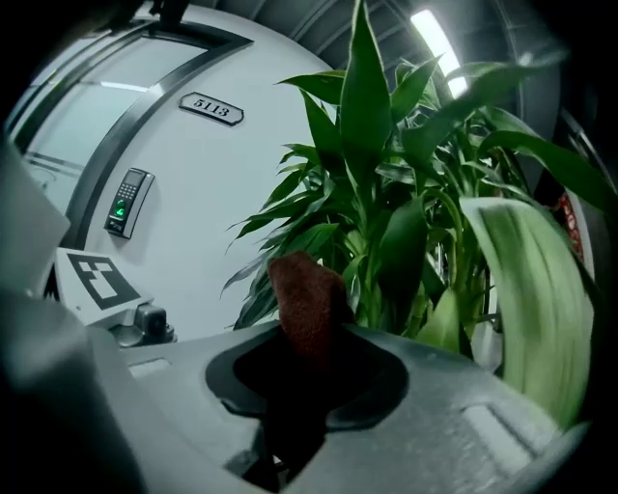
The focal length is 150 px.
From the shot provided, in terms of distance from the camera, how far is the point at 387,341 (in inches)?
2.43

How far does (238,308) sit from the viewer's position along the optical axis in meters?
0.385

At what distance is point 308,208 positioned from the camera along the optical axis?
206 millimetres

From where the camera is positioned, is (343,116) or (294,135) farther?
(294,135)

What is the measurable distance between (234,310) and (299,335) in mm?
390

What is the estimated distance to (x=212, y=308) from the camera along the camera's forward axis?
345mm

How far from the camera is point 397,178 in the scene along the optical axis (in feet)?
0.667

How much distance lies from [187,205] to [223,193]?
0.110 m

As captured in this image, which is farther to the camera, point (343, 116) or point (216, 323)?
point (216, 323)

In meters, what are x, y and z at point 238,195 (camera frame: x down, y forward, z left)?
(-0.165, 0.418, 0.227)

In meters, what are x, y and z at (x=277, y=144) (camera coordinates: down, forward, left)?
(-0.419, 0.509, 0.134)

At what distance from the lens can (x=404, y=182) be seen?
201 millimetres

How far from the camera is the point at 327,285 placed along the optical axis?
0.092 metres

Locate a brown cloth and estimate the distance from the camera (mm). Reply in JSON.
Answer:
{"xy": [306, 304], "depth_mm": 87}

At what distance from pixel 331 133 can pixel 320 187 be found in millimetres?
146

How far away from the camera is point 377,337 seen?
6.7cm

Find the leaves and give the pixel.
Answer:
[402,246]

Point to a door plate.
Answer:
(210, 107)

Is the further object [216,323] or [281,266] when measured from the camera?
[216,323]

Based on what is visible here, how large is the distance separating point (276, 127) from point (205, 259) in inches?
23.08
